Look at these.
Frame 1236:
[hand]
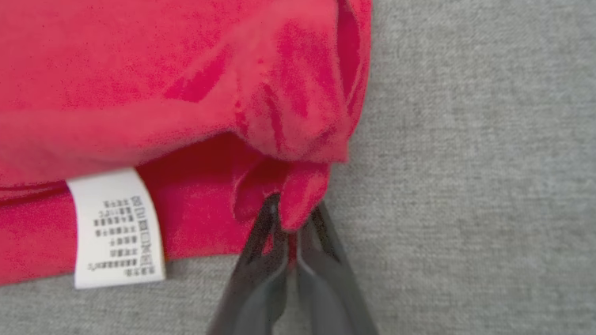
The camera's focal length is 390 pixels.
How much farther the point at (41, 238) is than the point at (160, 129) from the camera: 0.026 meters.
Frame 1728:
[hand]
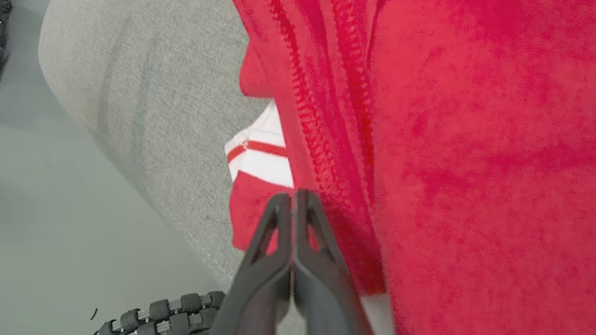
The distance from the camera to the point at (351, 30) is 0.103 meters.
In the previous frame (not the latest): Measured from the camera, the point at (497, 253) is 0.086 meters away.
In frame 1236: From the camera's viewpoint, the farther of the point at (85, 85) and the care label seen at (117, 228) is the point at (85, 85).
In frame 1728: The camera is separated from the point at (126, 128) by 0.243 meters.
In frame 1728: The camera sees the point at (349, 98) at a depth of 0.103 meters.
